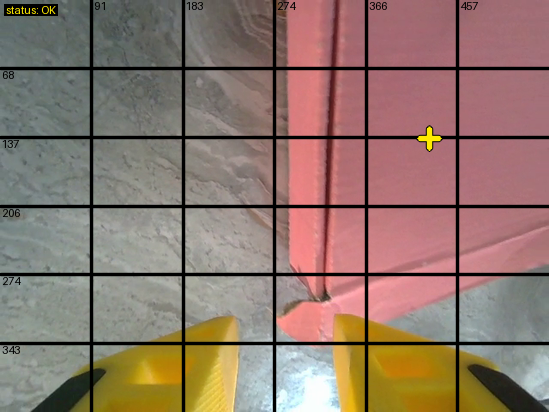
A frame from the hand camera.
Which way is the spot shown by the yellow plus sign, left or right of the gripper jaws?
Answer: right
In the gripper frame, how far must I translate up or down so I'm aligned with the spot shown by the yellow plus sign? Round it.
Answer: 4 cm up
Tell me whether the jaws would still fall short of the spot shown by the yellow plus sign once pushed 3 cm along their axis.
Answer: yep
